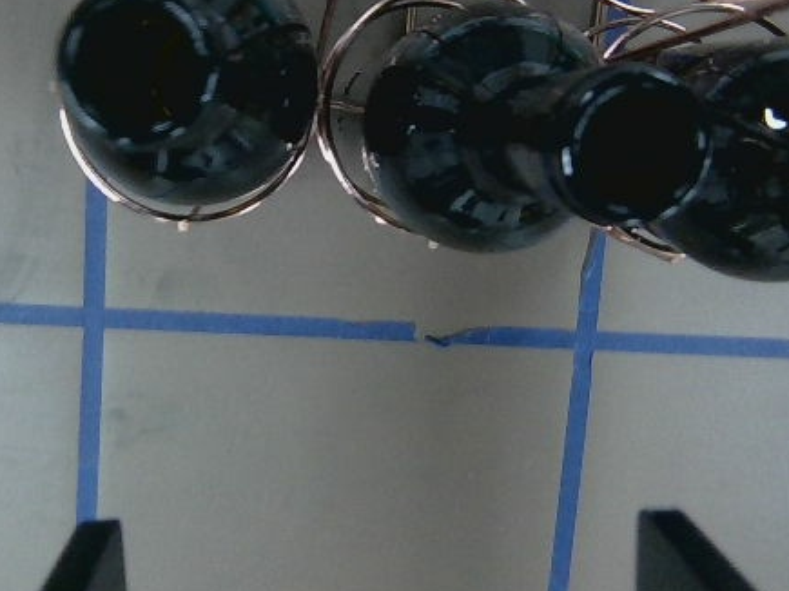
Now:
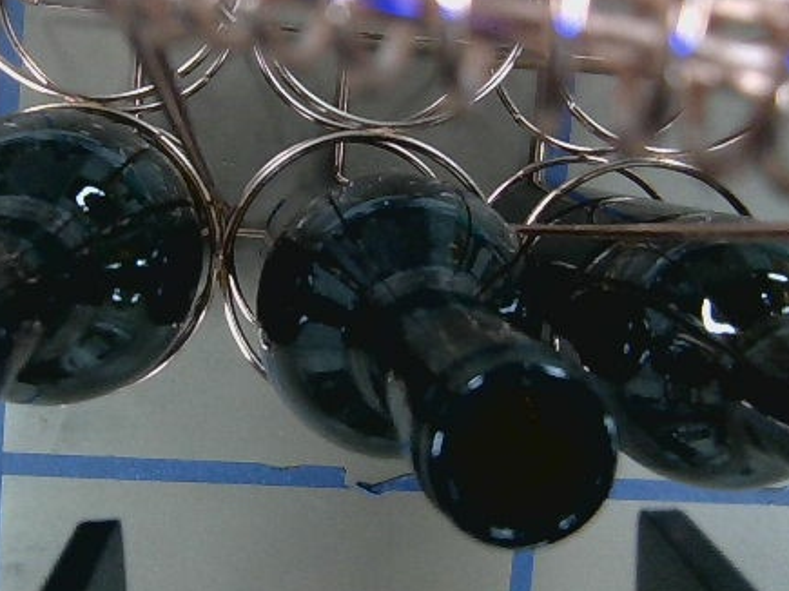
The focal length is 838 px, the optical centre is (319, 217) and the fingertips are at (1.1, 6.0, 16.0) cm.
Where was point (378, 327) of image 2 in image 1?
[486, 117]
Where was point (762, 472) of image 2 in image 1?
out of view
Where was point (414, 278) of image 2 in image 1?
[513, 72]
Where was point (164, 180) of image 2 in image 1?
[289, 7]
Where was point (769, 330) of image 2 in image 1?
out of view
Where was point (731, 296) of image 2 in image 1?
out of view
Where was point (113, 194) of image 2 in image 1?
[245, 17]
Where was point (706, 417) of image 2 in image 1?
[769, 209]
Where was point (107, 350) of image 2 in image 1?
[233, 159]
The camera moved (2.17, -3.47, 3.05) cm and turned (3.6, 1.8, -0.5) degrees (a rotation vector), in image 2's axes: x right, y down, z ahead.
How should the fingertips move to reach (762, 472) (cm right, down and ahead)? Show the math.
Same point in image 1: out of view, so can't triangulate
Estimated depth ≈ 19.9 cm
Right of the camera = (x − centre x) × depth / focal length = (762 − 319) × 19.9 / 838 = 10.5 cm
Down from the camera = (y − centre y) × depth / focal length = (472 − 217) × 19.9 / 838 = 6.1 cm
From the fingertips = (right, down, depth) − fingertips = (10.5, 6.1, 19.9) − (1.1, 6.0, 16.0) = (9.4, 0.1, 3.9) cm
Between the fingers? no
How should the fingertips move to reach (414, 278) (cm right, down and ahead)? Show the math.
Same point in image 1: (513, 72)
Lens distortion: small
Corrected for the turn = (513, 72) rotated by (-3.6, -1.8, 0.5) degrees = (485, 128)
Shift in y = 128 − 278 = -150 px
Pixels from centre = 128 − 217 = -89 px
Depth = (focal length × move down − pixels from centre × move ahead) / shift = (838 × (-3.47) − (-89) × 3.05) / (-150) = (-2907.86 − (-271.45)) / (-150) = -2636.41 / (-150) = 17.6 cm
Right of the camera = (x − centre x) × depth / focal length = (414 − 319) × 17.6 / 838 = 2.0 cm
Down from the camera = (y − centre y) × depth / focal length = (278 − 217) × 17.6 / 838 = 1.3 cm
From the fingertips = (right, down, depth) − fingertips = (2.0, 1.3, 17.6) − (1.1, 6.0, 16.0) = (0.9, -4.7, 1.6) cm
Between the fingers? no
